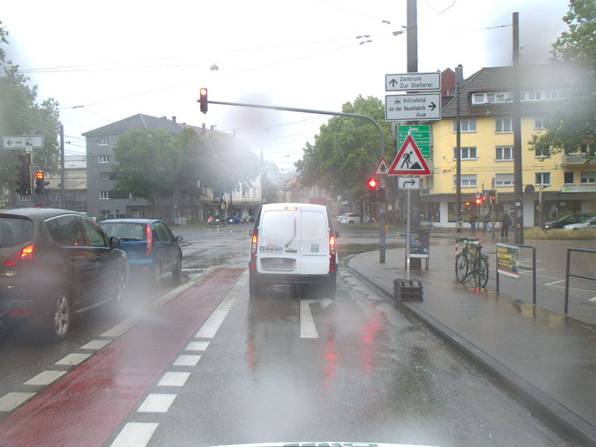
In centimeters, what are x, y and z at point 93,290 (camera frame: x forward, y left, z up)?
(822, 279, -87)

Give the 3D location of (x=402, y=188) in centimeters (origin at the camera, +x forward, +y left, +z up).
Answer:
(1123, -196, 62)

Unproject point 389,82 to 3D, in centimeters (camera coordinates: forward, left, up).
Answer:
(1896, -290, 423)

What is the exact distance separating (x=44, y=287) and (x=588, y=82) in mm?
39363

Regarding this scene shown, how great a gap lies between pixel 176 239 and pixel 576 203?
183ft

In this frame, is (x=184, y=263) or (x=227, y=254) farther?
(x=184, y=263)

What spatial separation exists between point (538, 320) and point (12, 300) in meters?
7.03

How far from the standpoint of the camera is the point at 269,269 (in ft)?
37.2

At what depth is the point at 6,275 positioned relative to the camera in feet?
21.9

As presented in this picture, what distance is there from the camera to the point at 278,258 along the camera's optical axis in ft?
37.3

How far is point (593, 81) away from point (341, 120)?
2582 cm

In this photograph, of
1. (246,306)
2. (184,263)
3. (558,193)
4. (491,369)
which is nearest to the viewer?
(491,369)

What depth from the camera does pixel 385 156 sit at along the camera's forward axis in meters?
22.1

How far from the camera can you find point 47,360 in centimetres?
677

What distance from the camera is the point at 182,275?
42.6 ft

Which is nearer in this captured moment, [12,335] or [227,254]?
[12,335]

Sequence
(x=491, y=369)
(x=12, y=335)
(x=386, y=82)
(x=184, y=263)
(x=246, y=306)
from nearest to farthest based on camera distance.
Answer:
(x=491, y=369)
(x=12, y=335)
(x=246, y=306)
(x=184, y=263)
(x=386, y=82)

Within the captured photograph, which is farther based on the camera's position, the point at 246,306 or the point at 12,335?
the point at 246,306

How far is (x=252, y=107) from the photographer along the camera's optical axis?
22.4 m

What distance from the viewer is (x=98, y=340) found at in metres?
7.67

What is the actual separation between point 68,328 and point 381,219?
596cm

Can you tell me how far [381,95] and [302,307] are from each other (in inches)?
386

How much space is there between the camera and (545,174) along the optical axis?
62.0 meters
